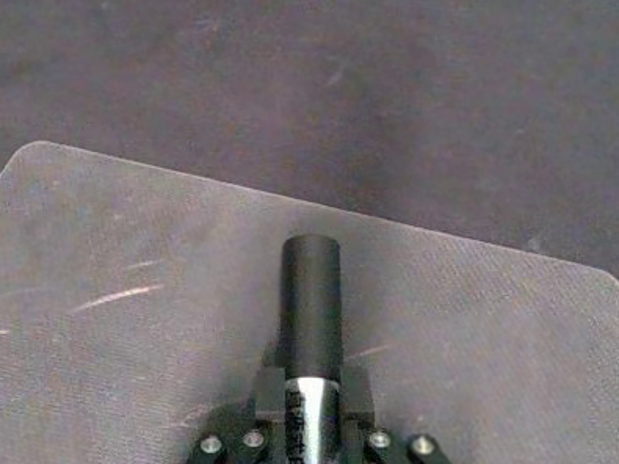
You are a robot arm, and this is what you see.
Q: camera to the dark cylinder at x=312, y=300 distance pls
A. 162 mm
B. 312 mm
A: A.
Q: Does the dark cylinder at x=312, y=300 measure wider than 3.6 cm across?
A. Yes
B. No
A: B.
